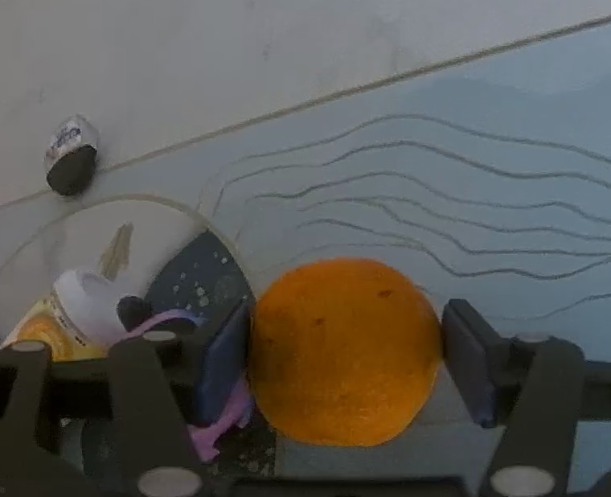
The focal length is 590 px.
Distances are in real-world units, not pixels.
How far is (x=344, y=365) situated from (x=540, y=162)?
12.5cm

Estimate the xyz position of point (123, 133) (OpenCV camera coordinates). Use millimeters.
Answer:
(-106, -64, 331)

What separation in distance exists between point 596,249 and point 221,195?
16.4 cm

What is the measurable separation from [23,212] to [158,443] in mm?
328

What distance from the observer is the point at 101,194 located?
1.041ft

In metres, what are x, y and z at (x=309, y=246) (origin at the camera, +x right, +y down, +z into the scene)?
(0.001, -0.001, 0.237)

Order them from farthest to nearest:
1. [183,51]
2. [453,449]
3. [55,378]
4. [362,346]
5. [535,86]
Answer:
1. [183,51]
2. [535,86]
3. [453,449]
4. [362,346]
5. [55,378]

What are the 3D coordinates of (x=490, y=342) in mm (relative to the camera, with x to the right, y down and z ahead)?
(33, 18, 105)

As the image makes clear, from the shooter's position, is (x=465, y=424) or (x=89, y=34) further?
(x=89, y=34)

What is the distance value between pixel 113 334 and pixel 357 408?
0.140 meters

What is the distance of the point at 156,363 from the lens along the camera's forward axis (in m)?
0.090

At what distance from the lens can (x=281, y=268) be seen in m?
0.238

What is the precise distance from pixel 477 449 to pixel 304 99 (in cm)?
17.3

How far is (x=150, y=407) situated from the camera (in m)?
0.077

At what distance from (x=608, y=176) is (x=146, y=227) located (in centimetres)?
20.9

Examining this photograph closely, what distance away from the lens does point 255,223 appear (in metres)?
0.255

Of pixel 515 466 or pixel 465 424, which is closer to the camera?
pixel 515 466

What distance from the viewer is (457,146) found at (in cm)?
22.2

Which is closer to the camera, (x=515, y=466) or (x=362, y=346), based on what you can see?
(x=515, y=466)

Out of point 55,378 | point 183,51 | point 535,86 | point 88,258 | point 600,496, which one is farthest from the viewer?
point 183,51

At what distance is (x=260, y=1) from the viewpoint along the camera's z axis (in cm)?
32.4

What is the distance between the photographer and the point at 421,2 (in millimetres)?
263

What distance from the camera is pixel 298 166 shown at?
0.841 feet
